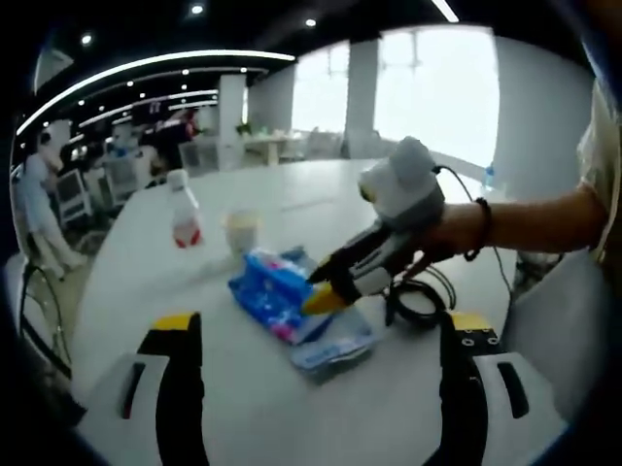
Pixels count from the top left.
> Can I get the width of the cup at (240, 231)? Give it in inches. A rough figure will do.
about 2 in
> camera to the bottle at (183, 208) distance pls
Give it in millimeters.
about 249 mm
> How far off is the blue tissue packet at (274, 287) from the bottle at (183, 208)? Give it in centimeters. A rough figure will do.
about 17 cm
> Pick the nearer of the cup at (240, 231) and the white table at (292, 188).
the cup
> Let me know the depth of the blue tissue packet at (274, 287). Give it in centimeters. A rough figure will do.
about 25 cm
